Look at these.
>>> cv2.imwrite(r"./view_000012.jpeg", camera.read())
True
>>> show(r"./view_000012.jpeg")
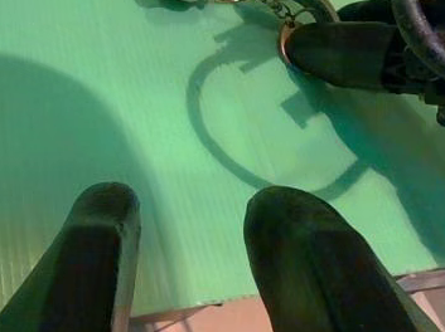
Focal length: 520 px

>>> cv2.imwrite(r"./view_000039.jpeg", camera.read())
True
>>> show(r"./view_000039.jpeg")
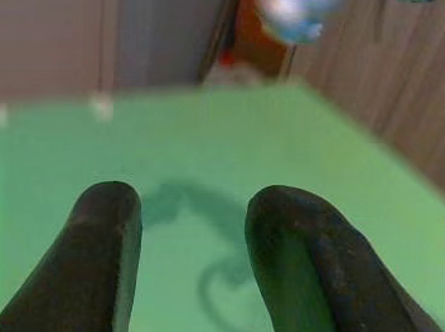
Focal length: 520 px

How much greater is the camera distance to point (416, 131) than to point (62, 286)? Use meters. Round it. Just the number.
0.82
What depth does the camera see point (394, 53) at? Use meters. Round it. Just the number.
0.86
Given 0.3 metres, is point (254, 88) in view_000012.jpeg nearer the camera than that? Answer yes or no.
yes
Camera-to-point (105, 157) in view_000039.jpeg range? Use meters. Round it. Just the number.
0.43
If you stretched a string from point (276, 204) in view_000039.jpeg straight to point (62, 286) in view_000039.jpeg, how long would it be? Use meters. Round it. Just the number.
0.04
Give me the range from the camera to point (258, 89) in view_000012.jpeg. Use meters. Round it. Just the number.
0.22
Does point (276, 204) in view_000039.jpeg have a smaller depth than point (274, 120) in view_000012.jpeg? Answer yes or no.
yes
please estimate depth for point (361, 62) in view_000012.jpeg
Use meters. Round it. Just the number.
0.21
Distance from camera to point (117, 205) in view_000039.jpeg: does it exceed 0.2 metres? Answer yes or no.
no
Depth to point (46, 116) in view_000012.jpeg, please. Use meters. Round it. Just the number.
0.17
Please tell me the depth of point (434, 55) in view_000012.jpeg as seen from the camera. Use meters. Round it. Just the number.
0.13
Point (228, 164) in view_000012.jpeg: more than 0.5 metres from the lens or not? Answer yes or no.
no
